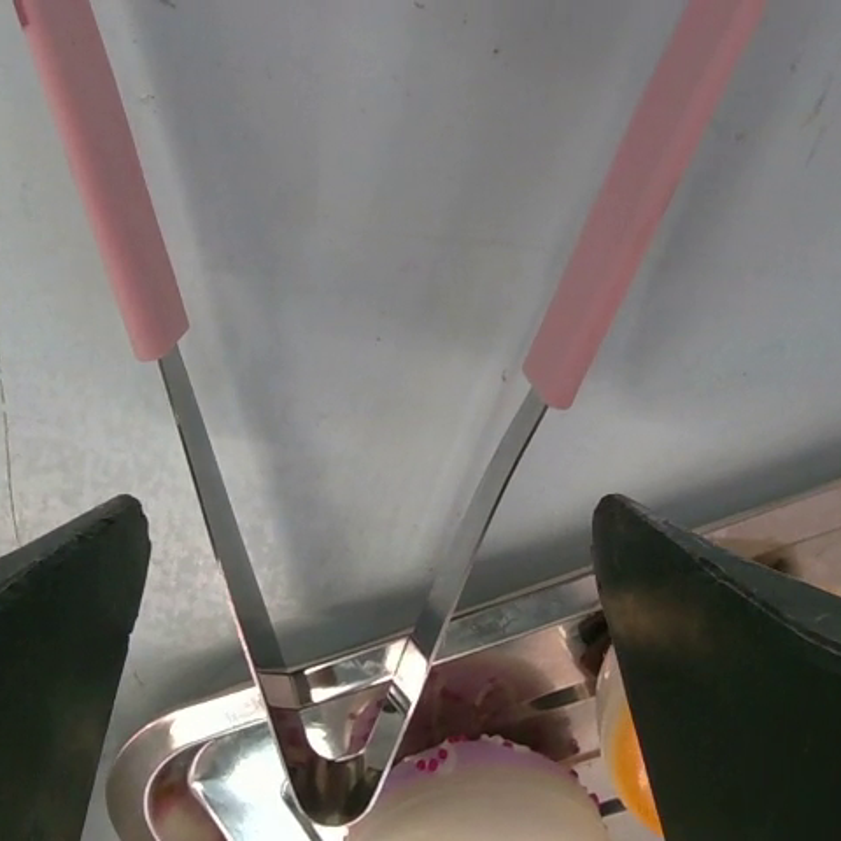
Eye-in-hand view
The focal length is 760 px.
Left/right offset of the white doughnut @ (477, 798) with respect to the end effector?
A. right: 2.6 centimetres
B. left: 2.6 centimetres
A. right: 2.6 centimetres
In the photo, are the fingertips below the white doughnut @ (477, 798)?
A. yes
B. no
B. no
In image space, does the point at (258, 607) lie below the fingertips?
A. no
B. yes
B. yes
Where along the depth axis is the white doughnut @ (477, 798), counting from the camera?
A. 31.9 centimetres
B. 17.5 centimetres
B. 17.5 centimetres
